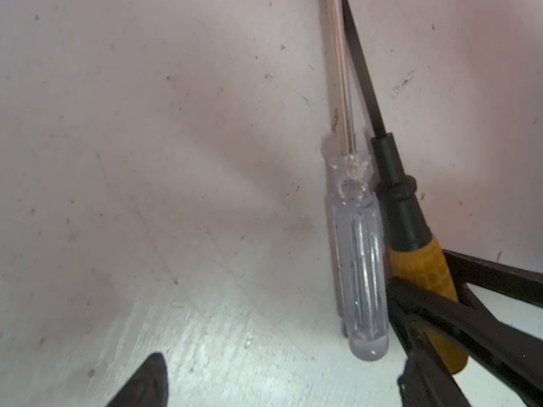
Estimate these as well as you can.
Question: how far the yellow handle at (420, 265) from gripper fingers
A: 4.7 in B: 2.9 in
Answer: B

